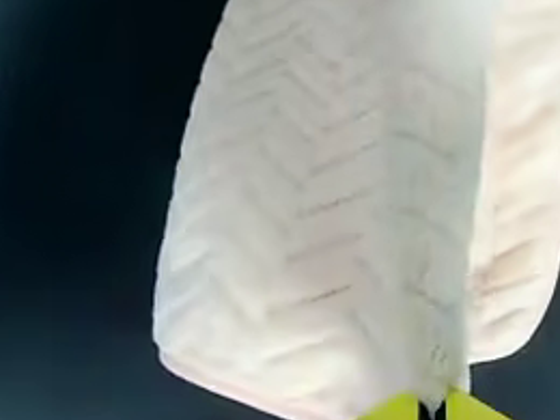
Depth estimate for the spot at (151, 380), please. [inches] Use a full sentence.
The range from the camera to the spot at (151, 380) is 9.5 in.

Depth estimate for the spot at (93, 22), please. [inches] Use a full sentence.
The range from the camera to the spot at (93, 22) is 10.4 in.

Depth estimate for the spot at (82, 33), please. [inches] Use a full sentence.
The range from the camera to the spot at (82, 33) is 10.4 in.

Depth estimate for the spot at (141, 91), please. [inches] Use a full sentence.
The range from the camera to the spot at (141, 91) is 9.9 in.

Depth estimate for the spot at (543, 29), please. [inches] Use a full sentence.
The range from the camera to the spot at (543, 29) is 8.0 in.

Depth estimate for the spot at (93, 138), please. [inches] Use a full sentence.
The range from the camera to the spot at (93, 138) is 10.1 in.

